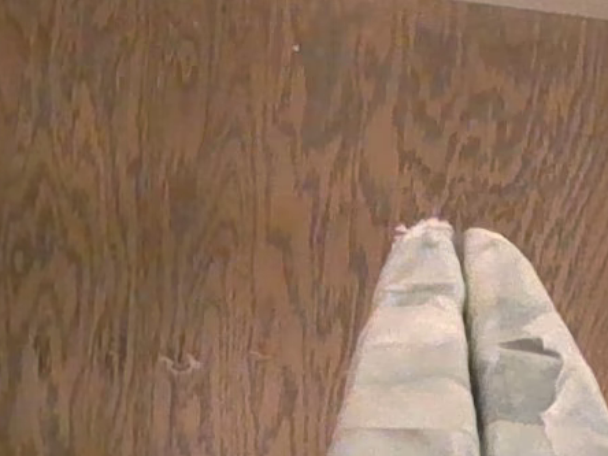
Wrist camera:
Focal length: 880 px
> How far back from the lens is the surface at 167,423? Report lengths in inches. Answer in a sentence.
The depth of the surface at 167,423 is 22.4 in.
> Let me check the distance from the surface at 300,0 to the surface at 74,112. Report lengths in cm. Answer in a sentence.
The distance separating the surface at 300,0 and the surface at 74,112 is roughly 16.6 cm.
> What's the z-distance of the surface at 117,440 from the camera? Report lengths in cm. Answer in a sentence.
The distance from the camera to the surface at 117,440 is 56.8 cm.
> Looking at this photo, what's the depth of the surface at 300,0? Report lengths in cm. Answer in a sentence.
The surface at 300,0 appears at a camera distance of 60.0 cm.
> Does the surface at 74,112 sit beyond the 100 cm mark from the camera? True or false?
false
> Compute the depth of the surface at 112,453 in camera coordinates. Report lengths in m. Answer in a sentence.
The surface at 112,453 has a depth from the camera of 0.567 m.
